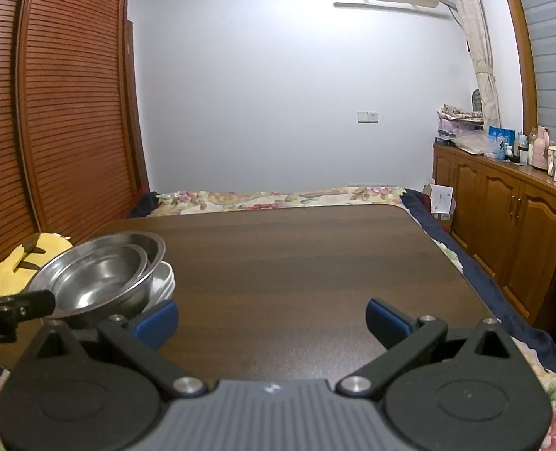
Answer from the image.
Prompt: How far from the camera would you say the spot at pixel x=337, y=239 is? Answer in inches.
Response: Approximately 17.5 inches.

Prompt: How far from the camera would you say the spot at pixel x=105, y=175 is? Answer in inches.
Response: Approximately 46.7 inches.

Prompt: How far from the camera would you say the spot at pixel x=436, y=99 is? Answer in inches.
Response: Approximately 77.3 inches.

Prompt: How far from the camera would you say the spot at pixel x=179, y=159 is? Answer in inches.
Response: Approximately 93.3 inches.

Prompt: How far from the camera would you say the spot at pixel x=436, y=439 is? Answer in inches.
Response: Approximately 1.3 inches.

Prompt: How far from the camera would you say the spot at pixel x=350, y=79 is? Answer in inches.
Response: Approximately 79.2 inches.

